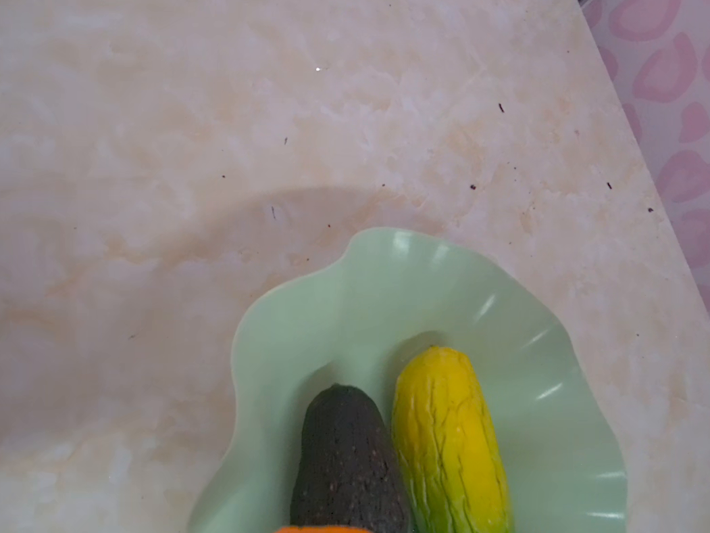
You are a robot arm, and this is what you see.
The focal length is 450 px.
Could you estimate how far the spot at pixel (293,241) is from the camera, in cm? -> I'd estimate 26.3cm.
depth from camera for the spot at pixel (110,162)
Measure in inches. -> Roughly 8.8in.
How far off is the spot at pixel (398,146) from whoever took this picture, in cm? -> Its depth is about 33.7cm.
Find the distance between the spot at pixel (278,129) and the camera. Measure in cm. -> The spot at pixel (278,129) sits about 28.5cm away.
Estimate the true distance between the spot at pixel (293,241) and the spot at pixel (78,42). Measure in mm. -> About 145mm apart.
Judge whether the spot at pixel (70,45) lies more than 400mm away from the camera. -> No.
